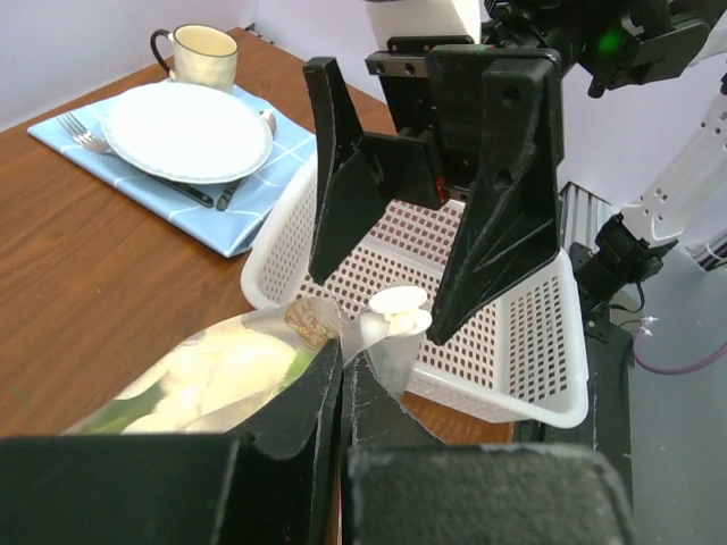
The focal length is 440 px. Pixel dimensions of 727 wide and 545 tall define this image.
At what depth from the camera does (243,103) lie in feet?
2.10

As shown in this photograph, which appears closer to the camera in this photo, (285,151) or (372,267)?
(372,267)

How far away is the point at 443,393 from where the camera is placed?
430 millimetres

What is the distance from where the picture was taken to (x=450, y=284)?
0.20 metres

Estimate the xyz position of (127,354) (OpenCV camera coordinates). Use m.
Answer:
(-0.230, 0.074, 0.415)

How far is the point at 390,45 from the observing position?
213mm

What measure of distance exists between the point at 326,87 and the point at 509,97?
0.10 metres

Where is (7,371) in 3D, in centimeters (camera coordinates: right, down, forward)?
(-31.1, 8.2, 37.4)

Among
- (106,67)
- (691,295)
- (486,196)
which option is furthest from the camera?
(691,295)

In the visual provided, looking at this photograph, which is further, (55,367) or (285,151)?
(285,151)

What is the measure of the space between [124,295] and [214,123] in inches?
11.14

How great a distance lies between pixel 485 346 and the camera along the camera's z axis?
555 mm

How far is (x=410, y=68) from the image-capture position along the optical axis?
208 millimetres

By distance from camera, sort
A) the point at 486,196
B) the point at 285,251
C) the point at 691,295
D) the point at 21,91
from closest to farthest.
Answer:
the point at 486,196
the point at 285,251
the point at 21,91
the point at 691,295

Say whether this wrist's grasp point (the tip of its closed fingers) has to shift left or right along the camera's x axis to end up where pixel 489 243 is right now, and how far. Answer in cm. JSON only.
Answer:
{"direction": "right", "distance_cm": 6.1}

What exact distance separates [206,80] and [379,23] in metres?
0.52

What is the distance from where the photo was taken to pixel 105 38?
595 mm

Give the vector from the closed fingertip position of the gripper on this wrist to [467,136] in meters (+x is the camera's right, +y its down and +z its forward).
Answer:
(0.053, -0.089, 0.056)

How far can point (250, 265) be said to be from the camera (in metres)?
0.40

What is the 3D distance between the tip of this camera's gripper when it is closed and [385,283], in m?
0.42

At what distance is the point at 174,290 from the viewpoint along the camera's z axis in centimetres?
47.3

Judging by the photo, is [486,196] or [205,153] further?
[205,153]

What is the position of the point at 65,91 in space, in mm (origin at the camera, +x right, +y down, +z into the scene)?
(-405, -245, 580)

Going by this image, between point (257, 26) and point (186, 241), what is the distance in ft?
2.09

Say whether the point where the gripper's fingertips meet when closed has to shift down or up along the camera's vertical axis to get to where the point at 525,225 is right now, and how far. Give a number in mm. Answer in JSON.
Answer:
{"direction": "up", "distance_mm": 48}

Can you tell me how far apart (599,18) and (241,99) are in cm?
60.5

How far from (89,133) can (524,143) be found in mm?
582
